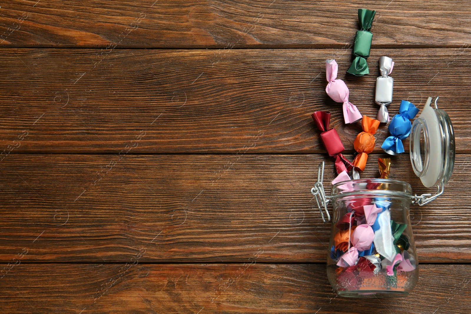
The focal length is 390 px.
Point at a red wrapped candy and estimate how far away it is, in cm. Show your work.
Pixel: (331, 141)
Edge pixels: (317, 111), (347, 172)
Size in pixels = √((347 − 317)² + (172 − 111)²) = 68 px
Physical size ≈ 7.9 cm
Distance from the camera = focal length × physical size / size in pixels = 390 × 7.9 / 68 = 45.3 cm
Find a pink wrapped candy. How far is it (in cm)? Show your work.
Pixel: (340, 92)
Edge pixels: (325, 60), (353, 122)
Size in pixels = √((353 − 325)² + (122 − 60)²) = 68 px
Physical size ≈ 8.0 cm
Distance from the camera = focal length × physical size / size in pixels = 390 × 8.0 / 68 = 45.9 cm
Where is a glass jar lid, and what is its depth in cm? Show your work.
Pixel: (432, 145)
Edge pixels: (430, 97), (433, 185)
Size in pixels = √((433 − 430)² + (185 − 97)²) = 88 px
Physical size ≈ 9.6 cm
Distance from the camera = focal length × physical size / size in pixels = 390 × 9.6 / 88 = 42.5 cm
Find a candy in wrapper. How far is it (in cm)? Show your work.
Pixel: (362, 43)
Edge pixels: (357, 76), (367, 10)
Size in pixels = √((367 − 357)² + (76 − 10)²) = 67 px
Physical size ≈ 7.9 cm
Distance from the camera = focal length × physical size / size in pixels = 390 × 7.9 / 67 = 46.0 cm
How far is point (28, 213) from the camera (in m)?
0.469
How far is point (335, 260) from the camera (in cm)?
42.1
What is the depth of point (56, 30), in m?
0.486
